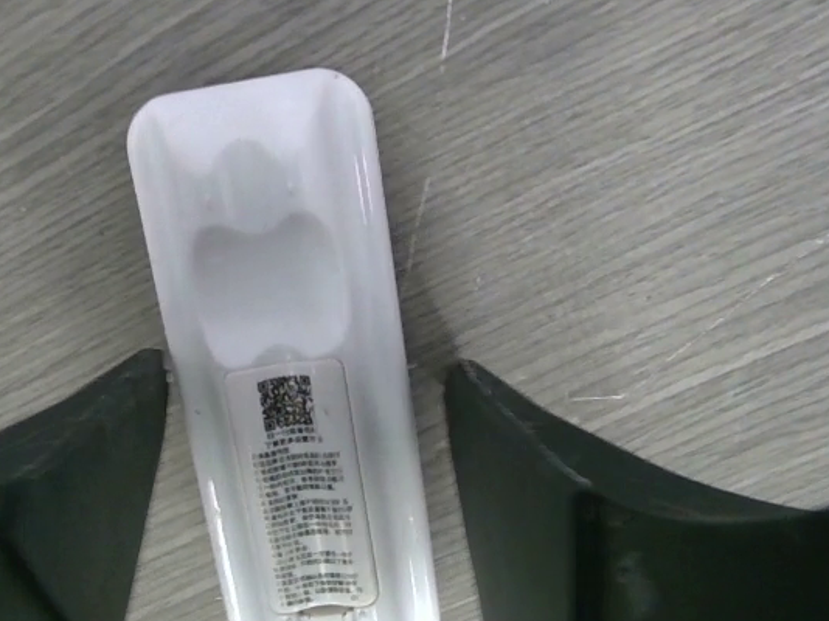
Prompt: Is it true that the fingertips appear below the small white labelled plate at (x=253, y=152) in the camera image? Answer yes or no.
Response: yes

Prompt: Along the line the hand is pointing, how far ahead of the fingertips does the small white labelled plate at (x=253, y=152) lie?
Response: 2.2 centimetres

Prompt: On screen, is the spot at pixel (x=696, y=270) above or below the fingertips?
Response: above

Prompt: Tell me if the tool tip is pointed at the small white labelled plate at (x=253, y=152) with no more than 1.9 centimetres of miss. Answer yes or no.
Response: no

